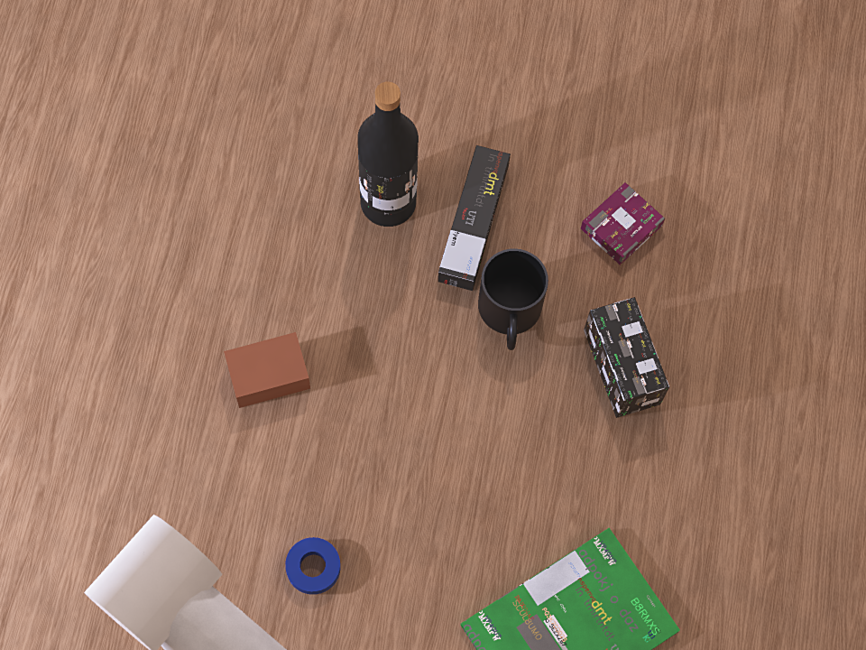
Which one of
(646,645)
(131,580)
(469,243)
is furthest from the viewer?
(469,243)

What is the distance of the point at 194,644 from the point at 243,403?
34.27 inches

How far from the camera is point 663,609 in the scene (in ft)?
6.416

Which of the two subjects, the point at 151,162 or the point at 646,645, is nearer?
the point at 646,645

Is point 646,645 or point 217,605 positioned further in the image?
point 646,645

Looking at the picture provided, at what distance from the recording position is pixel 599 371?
2.072m

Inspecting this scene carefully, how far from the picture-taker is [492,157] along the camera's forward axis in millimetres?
2139

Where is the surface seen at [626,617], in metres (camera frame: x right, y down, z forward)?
(0.237, 0.359, 1.951)

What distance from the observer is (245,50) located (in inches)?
87.80

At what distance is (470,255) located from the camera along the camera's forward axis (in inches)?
82.21

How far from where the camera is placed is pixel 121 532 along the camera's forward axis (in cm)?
198.6

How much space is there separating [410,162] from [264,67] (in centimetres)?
34.8

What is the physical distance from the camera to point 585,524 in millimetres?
2003

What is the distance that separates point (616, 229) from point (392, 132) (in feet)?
1.196

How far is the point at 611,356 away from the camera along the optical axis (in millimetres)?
2004

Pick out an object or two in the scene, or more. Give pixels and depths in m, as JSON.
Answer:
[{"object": "block", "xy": [267, 369], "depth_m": 2.020}]

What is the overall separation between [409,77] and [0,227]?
59.4 centimetres

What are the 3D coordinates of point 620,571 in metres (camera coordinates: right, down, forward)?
(0.232, 0.306, 1.971)
